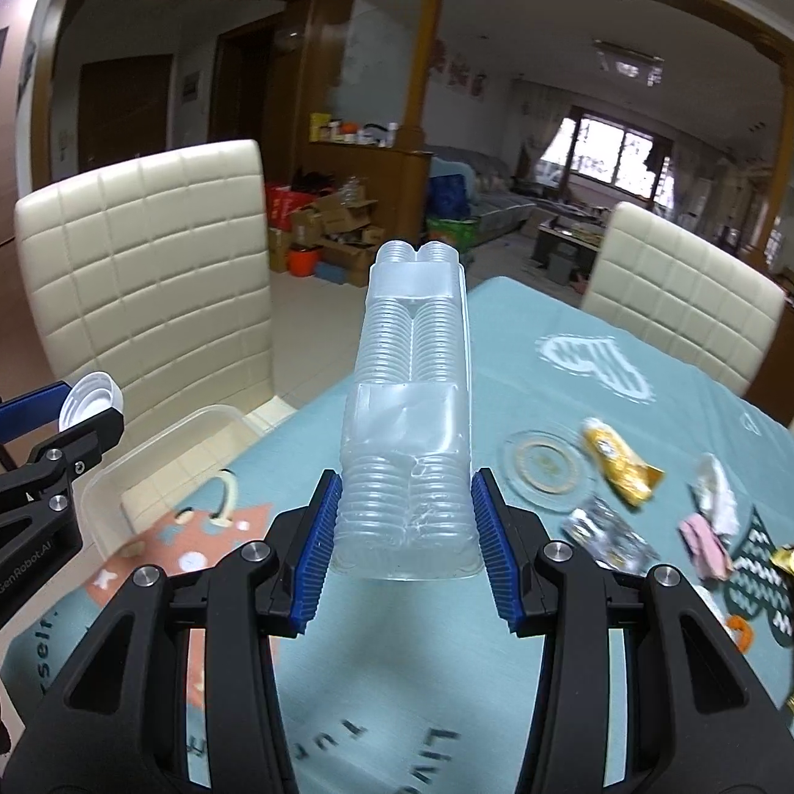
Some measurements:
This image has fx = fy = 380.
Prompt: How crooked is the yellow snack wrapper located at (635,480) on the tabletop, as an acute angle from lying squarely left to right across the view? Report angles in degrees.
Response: about 63°

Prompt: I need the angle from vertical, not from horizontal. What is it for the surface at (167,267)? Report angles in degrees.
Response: about 7°

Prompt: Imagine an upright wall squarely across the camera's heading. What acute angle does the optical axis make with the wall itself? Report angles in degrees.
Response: about 50°

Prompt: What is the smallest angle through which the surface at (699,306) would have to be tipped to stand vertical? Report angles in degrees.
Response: about 8°

